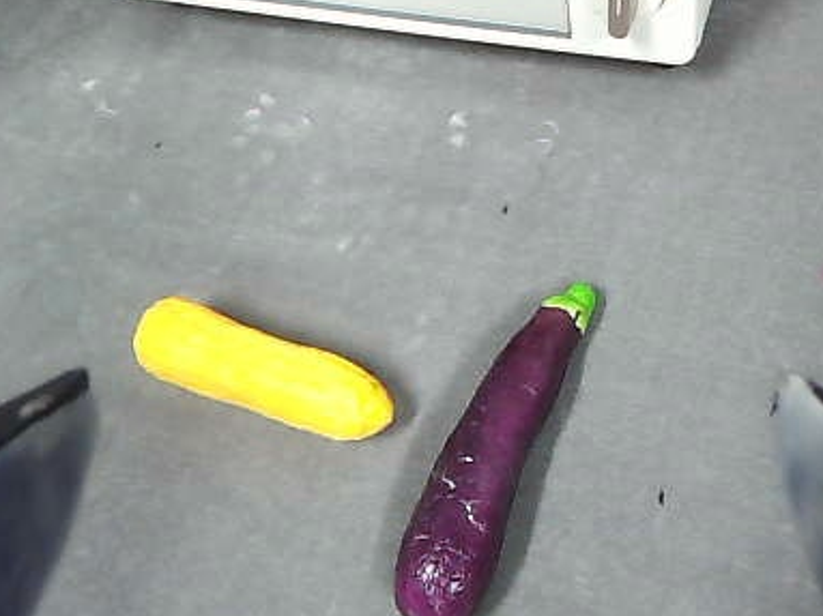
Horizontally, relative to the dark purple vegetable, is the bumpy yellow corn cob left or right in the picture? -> left
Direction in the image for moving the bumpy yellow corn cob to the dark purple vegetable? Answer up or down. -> down
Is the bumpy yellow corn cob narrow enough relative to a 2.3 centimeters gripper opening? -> no
